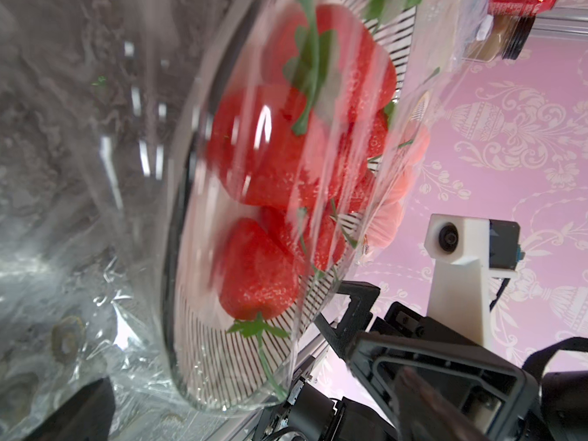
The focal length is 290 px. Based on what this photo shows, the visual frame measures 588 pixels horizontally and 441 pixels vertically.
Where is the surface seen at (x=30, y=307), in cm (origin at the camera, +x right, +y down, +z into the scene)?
(-7.3, 2.3, 7.2)

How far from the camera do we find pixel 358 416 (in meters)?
0.418

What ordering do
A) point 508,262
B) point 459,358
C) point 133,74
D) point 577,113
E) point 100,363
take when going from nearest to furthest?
1. point 133,74
2. point 100,363
3. point 459,358
4. point 508,262
5. point 577,113

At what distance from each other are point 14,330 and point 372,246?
0.365 metres

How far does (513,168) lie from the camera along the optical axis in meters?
0.683

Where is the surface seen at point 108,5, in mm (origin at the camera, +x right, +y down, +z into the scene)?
(-45, -49, 66)

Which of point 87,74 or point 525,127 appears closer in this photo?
point 87,74

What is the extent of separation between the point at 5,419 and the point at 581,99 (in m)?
0.910

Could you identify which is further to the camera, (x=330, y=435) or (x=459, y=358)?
(x=330, y=435)

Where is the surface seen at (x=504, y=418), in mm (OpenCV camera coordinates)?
(98, 89, 155)

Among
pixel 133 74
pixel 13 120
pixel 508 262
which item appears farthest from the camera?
pixel 508 262

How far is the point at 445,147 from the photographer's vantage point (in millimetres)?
725

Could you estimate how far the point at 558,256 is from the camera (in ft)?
2.128

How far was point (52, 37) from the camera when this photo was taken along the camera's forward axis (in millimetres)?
58

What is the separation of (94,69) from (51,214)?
0.122 ft

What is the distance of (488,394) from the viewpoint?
15.9cm

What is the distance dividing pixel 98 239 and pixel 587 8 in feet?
2.958

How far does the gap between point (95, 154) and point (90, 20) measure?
0.030m

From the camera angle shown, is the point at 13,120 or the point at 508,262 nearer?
the point at 13,120

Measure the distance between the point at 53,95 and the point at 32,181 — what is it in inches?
0.79

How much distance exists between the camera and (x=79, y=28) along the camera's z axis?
62 millimetres

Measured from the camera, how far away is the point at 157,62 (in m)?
0.082

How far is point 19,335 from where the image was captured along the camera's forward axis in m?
0.072
